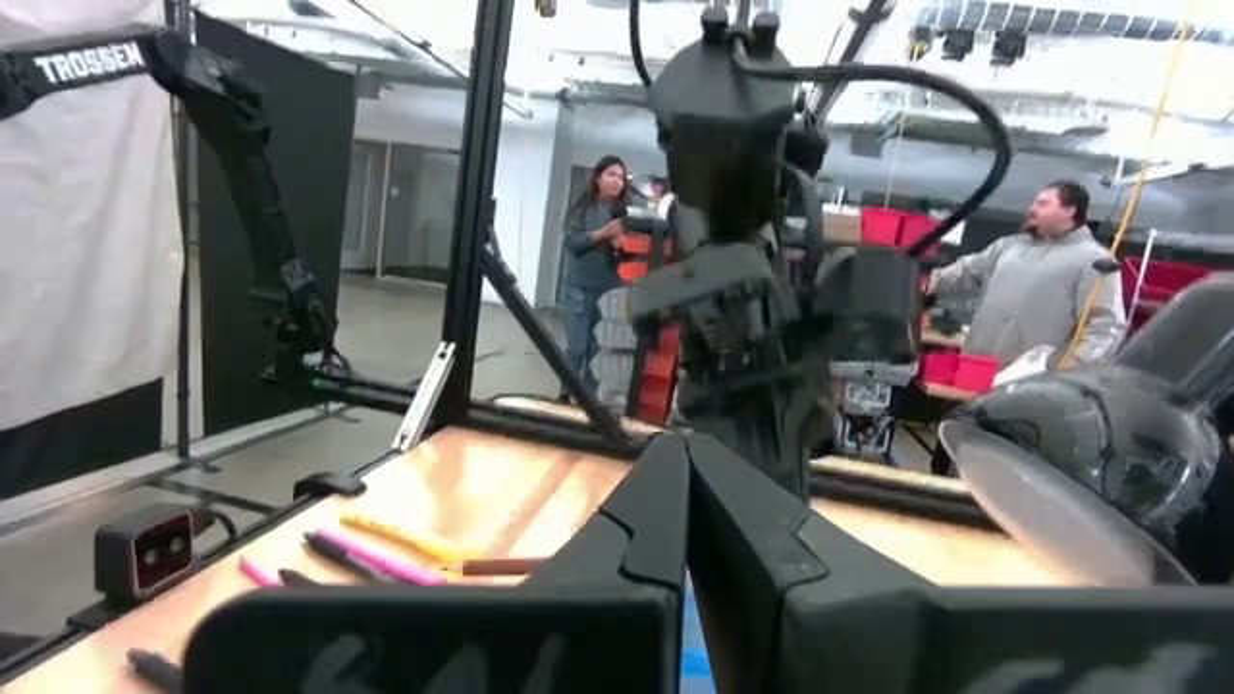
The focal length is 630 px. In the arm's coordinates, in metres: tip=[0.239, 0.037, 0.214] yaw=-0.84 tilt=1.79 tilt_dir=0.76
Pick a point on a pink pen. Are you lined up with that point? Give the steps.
Pink pen: pixel (396, 567)
Spot straight below the gripper: below the picture
Gap right in the picture ≈ -0.148 m
Gap up in the picture ≈ 0.329 m
Picture right, in the arm's axes = (cos(yaw), sin(yaw)) = (cos(-0.84), sin(-0.84)) = (0.667, -0.745)
Picture up, in the arm's axes = (-sin(yaw), cos(yaw)) = (0.745, 0.667)
Move = gap right * picture right + gap up * picture up = -0.148 * (0.667, -0.745) + 0.329 * (0.745, 0.667) = (0.146, 0.330) m
New position = tip + move = (0.239, 0.037) + (0.146, 0.330) = (0.385, 0.367) m
Length of the move = sqrt(0.146^2 + 0.330^2) = 0.361 m
Lined up (within 0.02 m)? 0.361 >= 0.02, so no
